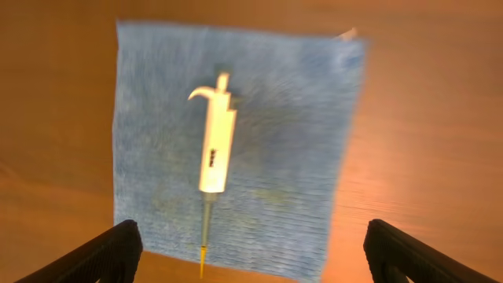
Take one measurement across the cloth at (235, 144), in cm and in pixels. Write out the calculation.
Real size ≈ 30.6 cm
Edge pixels: (230, 267), (241, 30)
Apparent size = √((241 - 230)² + (267 - 30)²) = 237 px
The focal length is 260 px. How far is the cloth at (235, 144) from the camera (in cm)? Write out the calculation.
Distance = focal length · real size / apparent size = 260 · 30.6 / 237 = 33.6 cm
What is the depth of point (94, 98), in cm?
33.1
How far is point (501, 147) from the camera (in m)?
0.289
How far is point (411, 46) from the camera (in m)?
0.282
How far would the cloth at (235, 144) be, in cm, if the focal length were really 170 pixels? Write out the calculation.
Distance = focal length · real size / apparent size = 170 · 30.6 / 237 = 21.9 cm
